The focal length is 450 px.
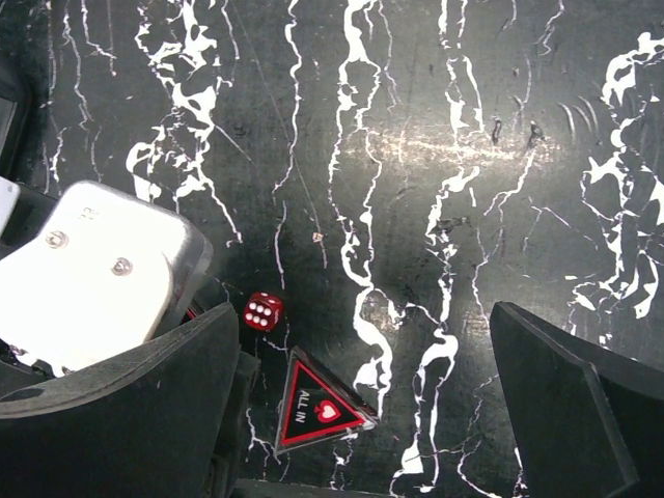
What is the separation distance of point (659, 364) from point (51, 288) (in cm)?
29.7

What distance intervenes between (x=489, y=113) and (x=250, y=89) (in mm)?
142

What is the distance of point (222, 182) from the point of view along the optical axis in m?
0.285

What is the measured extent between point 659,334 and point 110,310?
0.912ft

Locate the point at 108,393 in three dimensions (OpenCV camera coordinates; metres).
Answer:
(-0.038, 0.025, 0.080)

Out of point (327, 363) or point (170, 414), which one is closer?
point (170, 414)

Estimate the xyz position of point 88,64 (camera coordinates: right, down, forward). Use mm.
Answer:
(-152, -115, 295)

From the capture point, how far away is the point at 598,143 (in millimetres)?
242

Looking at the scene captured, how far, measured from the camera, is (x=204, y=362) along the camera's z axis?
0.121 m

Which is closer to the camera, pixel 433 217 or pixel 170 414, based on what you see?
pixel 170 414

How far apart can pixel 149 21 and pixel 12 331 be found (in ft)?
0.749

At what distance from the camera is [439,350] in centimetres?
26.9

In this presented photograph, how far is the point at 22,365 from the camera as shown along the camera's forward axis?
0.555 ft

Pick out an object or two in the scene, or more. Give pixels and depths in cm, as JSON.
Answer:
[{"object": "die", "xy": [263, 311], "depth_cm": 26.9}, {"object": "triangle", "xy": [321, 405], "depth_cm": 27.8}]

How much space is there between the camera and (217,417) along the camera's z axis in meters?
0.130

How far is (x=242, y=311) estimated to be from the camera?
29.0 centimetres

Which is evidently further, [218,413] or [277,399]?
[277,399]

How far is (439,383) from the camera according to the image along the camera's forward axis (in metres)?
0.270
